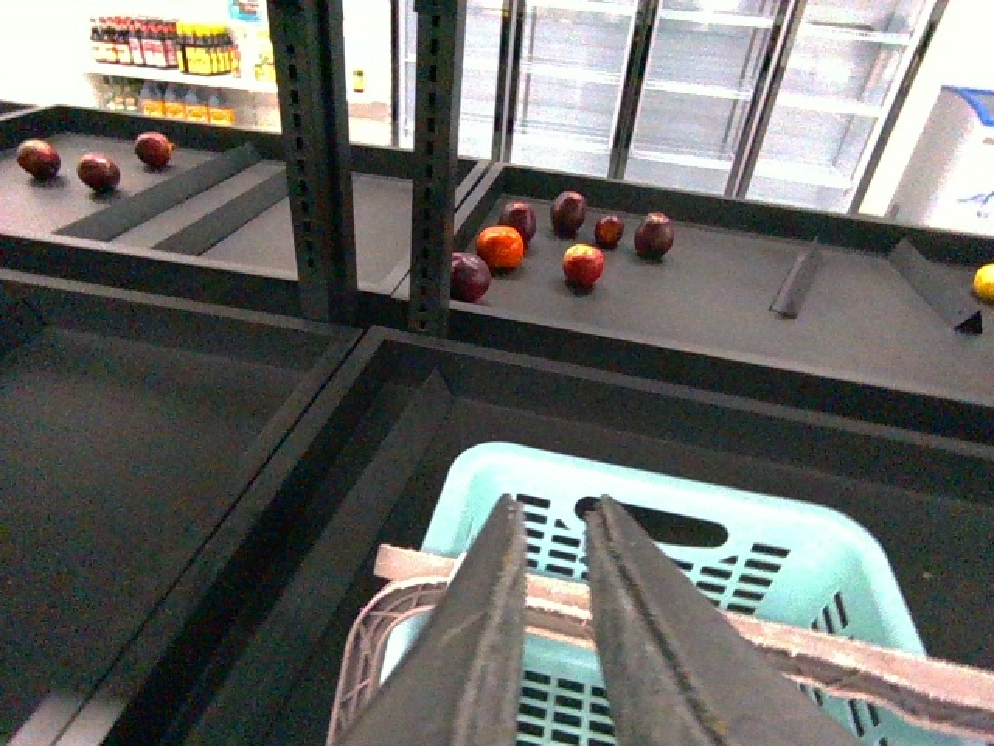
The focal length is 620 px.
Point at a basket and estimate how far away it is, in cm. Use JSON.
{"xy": [795, 563], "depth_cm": 43.6}
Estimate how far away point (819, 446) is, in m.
0.738
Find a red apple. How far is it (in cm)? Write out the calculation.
Position in the image: (581, 260)
Opposite edges: (563, 259), (601, 272)
Apparent size = sqrt((601 - 563)^2 + (272 - 259)^2) = 40 px
Real size ≈ 7.5 cm
Depth = focal length * real size / apparent size = 620 * 7.5 / 40 = 116.2 cm
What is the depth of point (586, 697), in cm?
49.3
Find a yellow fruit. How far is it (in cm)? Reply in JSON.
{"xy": [985, 275], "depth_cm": 121.6}
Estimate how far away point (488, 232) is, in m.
1.175
